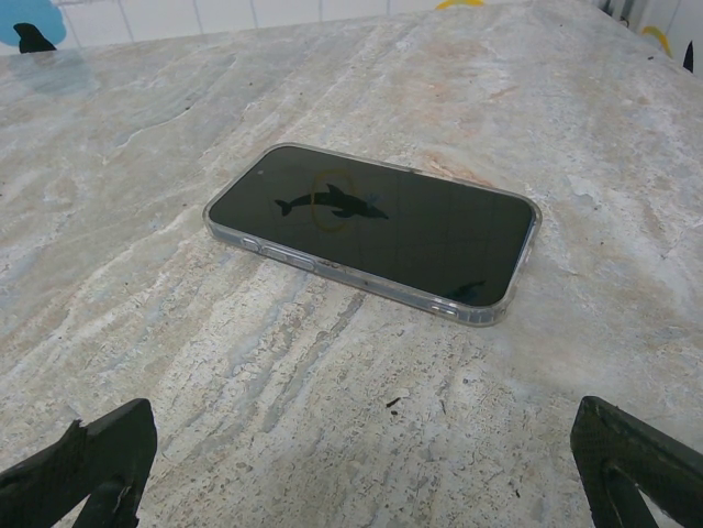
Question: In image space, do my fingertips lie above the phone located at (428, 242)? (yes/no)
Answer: no

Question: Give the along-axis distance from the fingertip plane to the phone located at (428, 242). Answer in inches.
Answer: 3.9

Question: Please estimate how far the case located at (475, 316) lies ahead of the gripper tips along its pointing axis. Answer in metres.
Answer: 0.068

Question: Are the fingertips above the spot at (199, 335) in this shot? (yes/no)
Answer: no

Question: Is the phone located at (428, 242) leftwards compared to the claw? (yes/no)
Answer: no

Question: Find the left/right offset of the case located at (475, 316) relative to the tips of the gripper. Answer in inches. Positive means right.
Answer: 1.7

